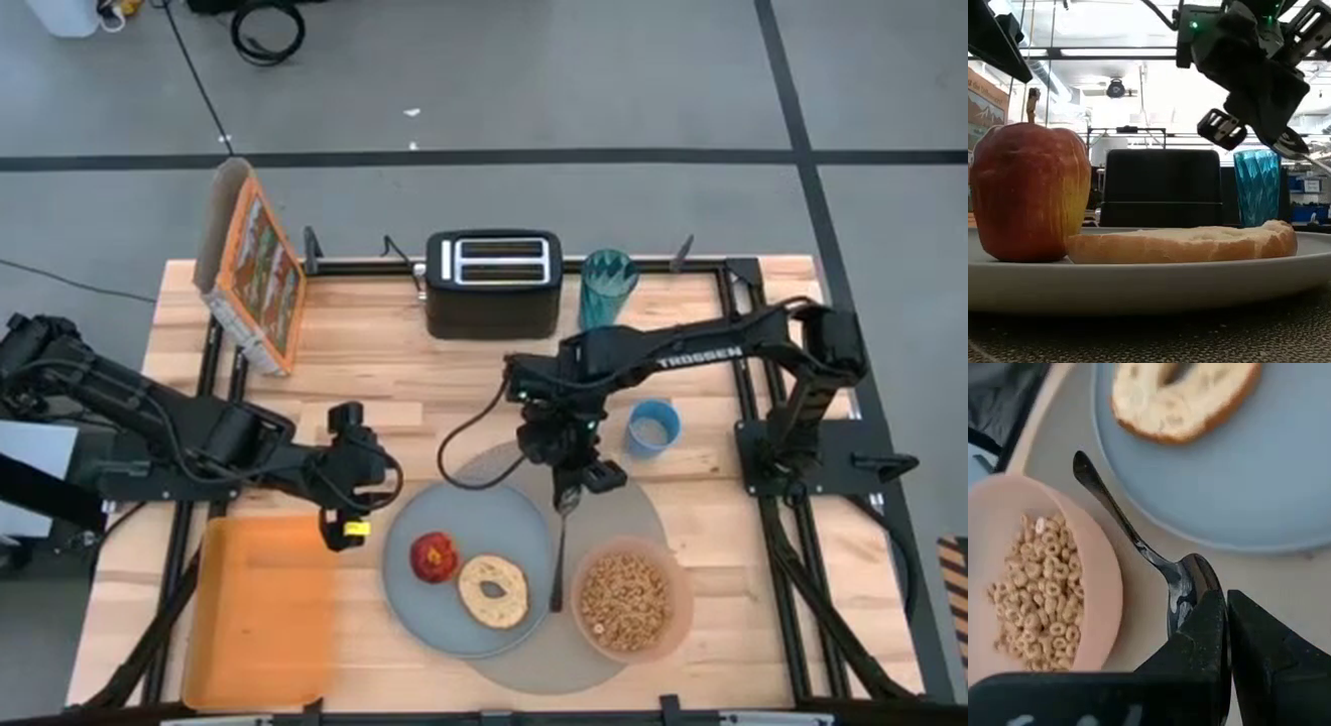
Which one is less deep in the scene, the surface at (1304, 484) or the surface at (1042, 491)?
surface at (1304, 484)
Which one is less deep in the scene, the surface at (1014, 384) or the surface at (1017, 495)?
surface at (1017, 495)
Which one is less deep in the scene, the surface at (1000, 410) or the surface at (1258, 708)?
surface at (1258, 708)
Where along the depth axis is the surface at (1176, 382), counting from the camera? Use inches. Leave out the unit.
9.0
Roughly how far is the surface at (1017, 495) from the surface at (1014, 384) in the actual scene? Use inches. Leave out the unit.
6.1
